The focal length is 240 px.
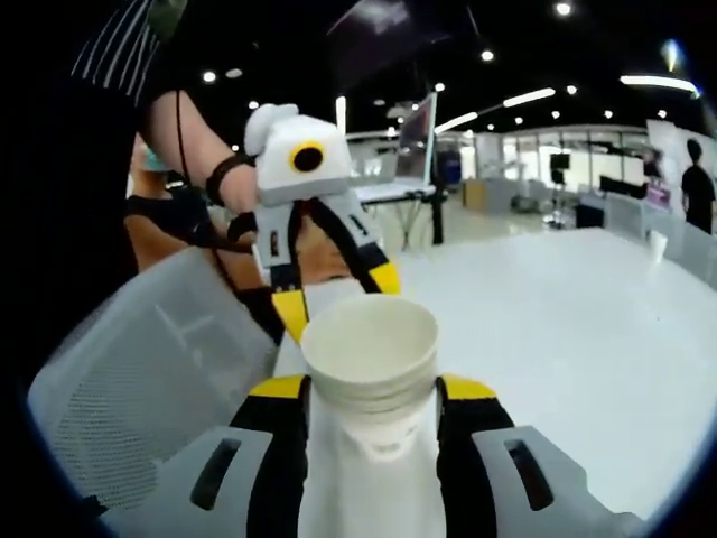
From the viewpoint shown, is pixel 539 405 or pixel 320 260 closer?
pixel 539 405

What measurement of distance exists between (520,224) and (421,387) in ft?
15.29

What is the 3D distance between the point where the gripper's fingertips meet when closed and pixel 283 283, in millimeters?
89

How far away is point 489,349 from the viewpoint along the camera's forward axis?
0.793ft

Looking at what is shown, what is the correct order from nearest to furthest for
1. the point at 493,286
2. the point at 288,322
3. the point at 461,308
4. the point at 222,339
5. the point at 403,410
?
the point at 403,410 < the point at 288,322 < the point at 222,339 < the point at 461,308 < the point at 493,286

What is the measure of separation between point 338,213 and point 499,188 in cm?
513.1

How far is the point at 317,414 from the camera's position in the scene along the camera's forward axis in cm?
19.0

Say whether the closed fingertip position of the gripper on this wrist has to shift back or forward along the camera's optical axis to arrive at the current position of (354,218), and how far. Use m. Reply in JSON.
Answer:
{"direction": "forward", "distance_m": 0.063}

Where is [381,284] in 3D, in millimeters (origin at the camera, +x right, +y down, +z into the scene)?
(8, 8, 168)

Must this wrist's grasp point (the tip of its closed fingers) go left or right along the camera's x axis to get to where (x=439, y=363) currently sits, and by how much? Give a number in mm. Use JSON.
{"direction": "right", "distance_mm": 64}

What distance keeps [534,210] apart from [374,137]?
3971mm

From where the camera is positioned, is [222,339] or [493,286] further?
[493,286]

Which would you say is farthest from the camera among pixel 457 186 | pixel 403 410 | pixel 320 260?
pixel 457 186

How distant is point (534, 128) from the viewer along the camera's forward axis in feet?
12.27

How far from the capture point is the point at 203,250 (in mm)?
242

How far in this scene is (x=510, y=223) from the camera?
3826 mm

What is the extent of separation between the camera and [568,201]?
11.412 ft

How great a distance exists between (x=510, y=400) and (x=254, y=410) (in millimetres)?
213

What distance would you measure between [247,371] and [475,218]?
483.8cm

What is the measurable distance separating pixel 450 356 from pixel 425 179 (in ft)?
1.39

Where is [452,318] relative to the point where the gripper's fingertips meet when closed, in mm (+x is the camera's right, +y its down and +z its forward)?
(100, 8, 181)

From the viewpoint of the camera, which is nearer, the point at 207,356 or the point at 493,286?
the point at 207,356

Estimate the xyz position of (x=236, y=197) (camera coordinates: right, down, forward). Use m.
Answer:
(-0.137, -0.077, 0.208)

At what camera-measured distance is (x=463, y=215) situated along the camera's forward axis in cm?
455.7

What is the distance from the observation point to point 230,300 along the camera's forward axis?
26.2cm

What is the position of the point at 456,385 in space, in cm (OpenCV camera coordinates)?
(3.8, 5.0, 9.2)

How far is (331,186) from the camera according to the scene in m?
0.18
